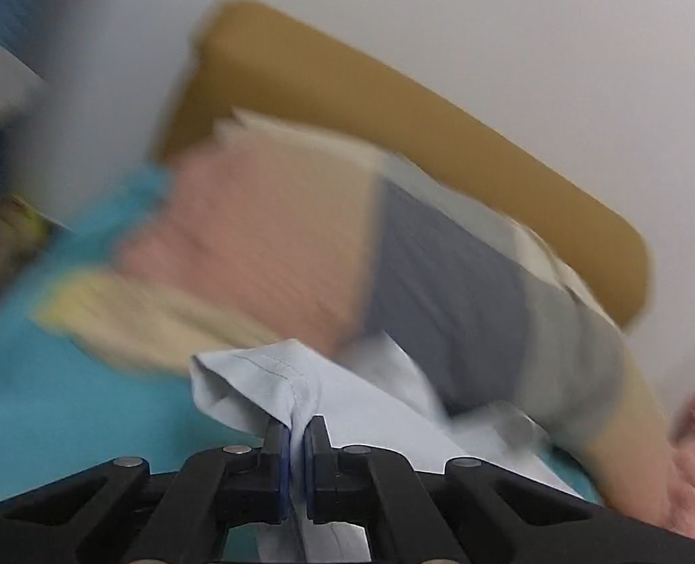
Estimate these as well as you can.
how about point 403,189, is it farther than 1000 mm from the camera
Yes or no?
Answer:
No
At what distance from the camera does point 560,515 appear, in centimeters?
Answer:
7.5 cm
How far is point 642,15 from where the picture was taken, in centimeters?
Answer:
62.4 cm
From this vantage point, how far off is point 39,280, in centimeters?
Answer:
32.4 cm
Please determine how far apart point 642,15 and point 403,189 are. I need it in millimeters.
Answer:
610 mm
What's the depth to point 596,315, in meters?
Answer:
0.448 m
